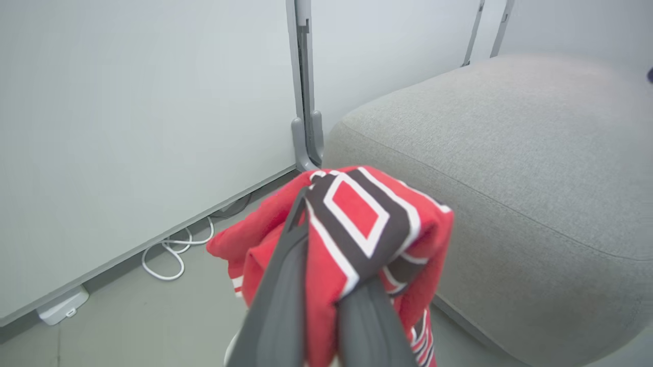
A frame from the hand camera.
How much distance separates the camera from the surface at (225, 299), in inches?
22.3 in
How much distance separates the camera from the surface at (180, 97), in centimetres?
52.4 cm
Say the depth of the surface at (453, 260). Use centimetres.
37.2 cm
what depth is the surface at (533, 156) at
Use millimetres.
349 mm
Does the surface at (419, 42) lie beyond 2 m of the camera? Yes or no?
no
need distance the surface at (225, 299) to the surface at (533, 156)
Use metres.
0.653 m
